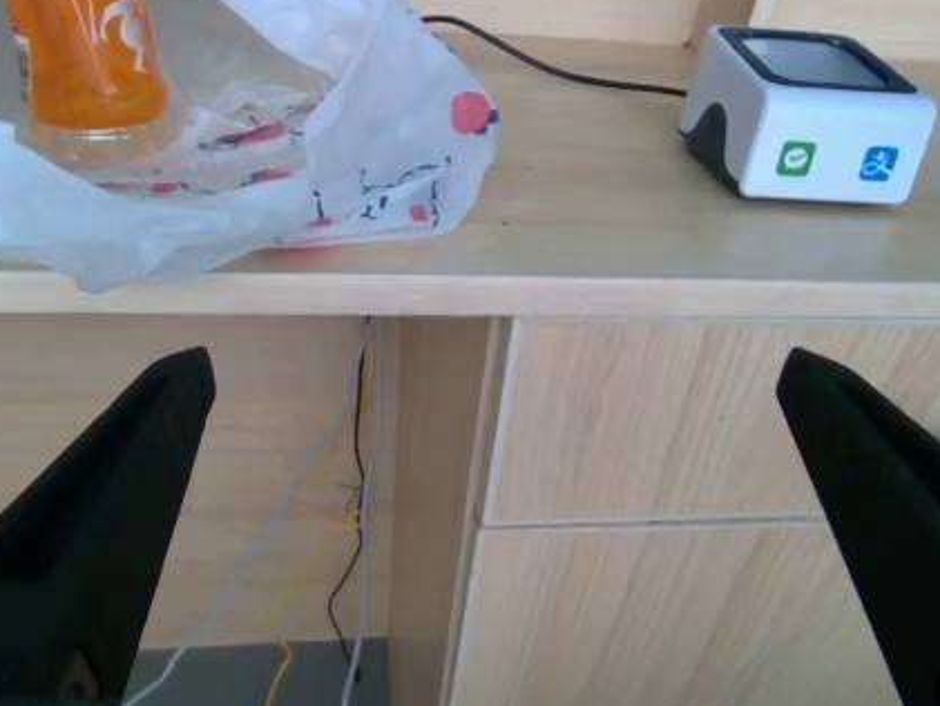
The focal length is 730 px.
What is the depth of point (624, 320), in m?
0.32
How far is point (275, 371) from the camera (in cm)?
82.4
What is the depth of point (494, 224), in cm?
32.7
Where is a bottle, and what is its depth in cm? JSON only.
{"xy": [94, 83], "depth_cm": 34.3}
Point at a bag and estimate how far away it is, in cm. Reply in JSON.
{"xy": [331, 153], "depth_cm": 28.9}
